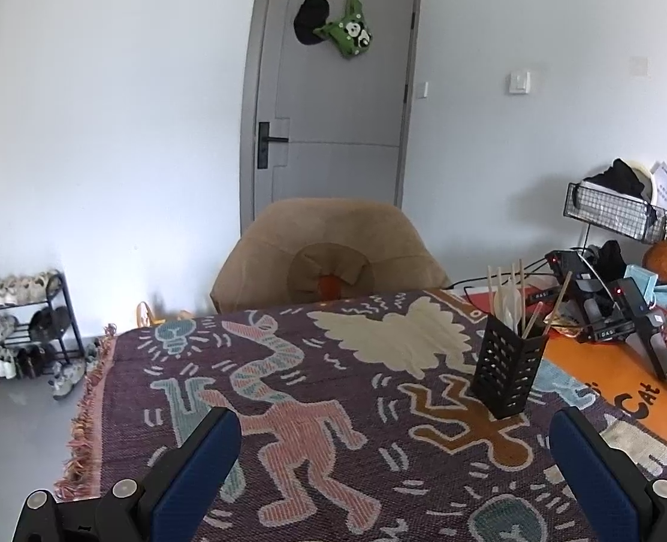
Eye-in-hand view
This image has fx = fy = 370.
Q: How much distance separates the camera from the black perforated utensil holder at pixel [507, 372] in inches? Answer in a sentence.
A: Looking through the camera, the black perforated utensil holder at pixel [507, 372] is about 15.3 in away.
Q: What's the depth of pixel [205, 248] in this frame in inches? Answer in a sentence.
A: The estimated depth of pixel [205, 248] from the camera is 70.3 in.
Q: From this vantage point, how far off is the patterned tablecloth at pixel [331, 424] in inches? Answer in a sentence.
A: The patterned tablecloth at pixel [331, 424] lies at roughly 16.0 in from the camera.
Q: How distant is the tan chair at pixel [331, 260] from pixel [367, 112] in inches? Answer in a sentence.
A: The distance of pixel [367, 112] from the tan chair at pixel [331, 260] is about 46.8 in.
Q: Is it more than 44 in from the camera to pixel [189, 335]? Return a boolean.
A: False
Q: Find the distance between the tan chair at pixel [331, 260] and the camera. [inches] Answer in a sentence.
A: From the viewpoint of this photo, the tan chair at pixel [331, 260] is 35.8 in away.
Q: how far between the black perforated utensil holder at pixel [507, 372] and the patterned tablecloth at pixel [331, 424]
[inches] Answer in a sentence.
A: As the crow flies, the black perforated utensil holder at pixel [507, 372] to the patterned tablecloth at pixel [331, 424] is 8.6 in.
